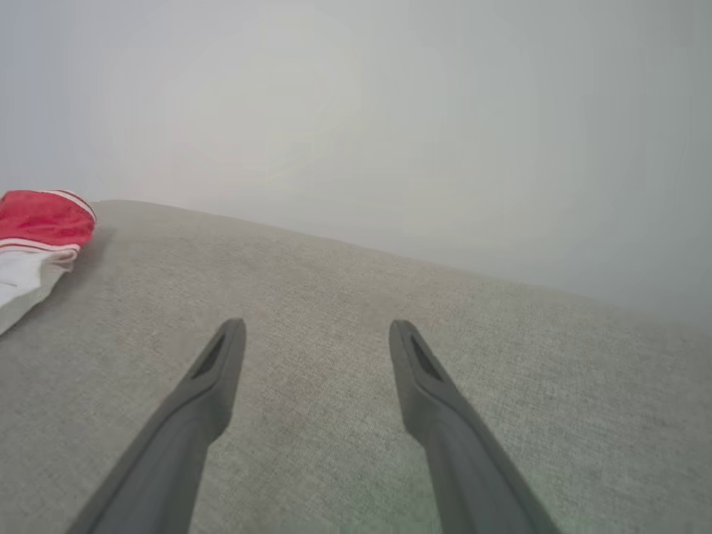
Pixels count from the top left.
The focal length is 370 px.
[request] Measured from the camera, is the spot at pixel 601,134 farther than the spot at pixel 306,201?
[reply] no
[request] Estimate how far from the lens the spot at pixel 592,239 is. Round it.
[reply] 16 in
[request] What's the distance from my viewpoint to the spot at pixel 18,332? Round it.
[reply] 9 in
